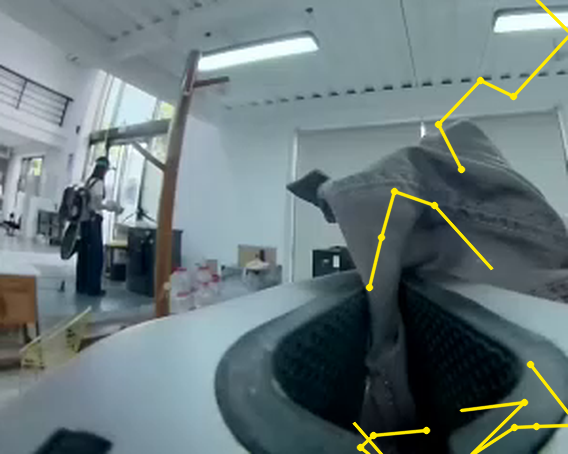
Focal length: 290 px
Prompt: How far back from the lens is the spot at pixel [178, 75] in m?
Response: 3.29 m

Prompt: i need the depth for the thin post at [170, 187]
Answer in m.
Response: 0.70 m

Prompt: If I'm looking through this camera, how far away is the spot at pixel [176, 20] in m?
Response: 2.12 m

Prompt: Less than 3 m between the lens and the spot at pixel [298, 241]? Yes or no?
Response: no

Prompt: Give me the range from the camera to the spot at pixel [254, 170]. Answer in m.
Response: 4.05 m

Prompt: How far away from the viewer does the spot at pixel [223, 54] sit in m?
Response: 2.07 m

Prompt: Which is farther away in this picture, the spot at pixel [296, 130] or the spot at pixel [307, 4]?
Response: the spot at pixel [296, 130]

